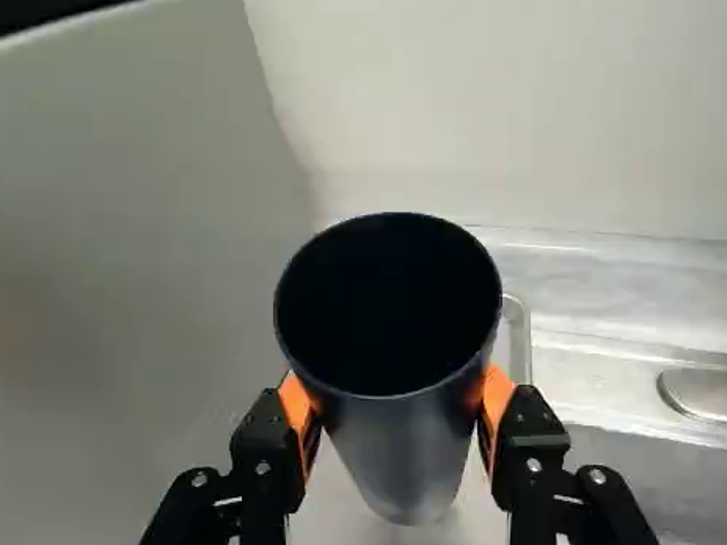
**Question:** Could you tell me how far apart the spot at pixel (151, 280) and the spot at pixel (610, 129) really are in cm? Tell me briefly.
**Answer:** Straight line: 36.1 cm.

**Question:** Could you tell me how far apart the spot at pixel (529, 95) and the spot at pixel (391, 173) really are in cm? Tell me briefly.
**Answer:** Straight line: 14.7 cm.

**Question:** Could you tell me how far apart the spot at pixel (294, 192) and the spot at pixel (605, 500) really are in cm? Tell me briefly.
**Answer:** Straight line: 32.7 cm.

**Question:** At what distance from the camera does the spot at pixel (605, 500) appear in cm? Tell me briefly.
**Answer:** Depth: 9.9 cm.

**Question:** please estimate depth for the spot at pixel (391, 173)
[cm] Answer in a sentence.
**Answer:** The spot at pixel (391, 173) sits about 40.3 cm away.

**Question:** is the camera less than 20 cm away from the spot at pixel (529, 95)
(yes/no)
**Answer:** no

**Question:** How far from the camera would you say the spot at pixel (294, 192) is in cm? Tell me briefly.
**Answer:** About 36.3 cm from the camera.

